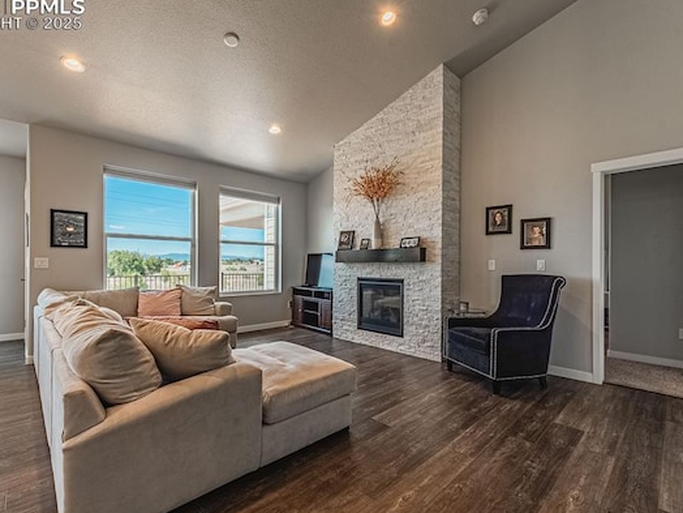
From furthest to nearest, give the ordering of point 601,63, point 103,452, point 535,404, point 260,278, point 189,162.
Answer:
point 260,278
point 189,162
point 601,63
point 535,404
point 103,452

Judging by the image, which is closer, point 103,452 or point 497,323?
point 103,452

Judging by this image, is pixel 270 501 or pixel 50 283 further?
pixel 50 283

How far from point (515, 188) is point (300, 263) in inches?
157

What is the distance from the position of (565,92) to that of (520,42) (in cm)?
84

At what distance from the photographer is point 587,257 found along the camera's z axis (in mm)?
3503

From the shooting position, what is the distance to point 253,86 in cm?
384

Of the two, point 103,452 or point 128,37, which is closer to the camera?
point 103,452

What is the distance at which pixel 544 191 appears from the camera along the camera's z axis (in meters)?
3.83

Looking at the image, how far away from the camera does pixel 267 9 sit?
2.97 metres

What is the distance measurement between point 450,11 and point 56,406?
14.0ft

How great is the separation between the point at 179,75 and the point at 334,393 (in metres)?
3.39

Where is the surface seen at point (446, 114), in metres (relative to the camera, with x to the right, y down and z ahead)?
(1.29, -1.74, 4.30)

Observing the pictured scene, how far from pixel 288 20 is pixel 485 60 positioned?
2570mm

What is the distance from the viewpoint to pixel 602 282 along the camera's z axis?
136 inches

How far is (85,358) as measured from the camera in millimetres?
1430

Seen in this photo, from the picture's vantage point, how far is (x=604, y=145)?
346cm

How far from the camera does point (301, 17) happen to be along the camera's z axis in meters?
3.13

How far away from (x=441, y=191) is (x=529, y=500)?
3.22 m

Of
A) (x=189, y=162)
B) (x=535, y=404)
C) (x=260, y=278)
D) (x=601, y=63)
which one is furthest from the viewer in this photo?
(x=260, y=278)

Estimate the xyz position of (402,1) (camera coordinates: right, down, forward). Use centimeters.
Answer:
(54, -229, 317)

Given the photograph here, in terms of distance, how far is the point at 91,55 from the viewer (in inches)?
122

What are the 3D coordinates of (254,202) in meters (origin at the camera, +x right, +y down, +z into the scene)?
(-1.55, -0.95, 6.19)
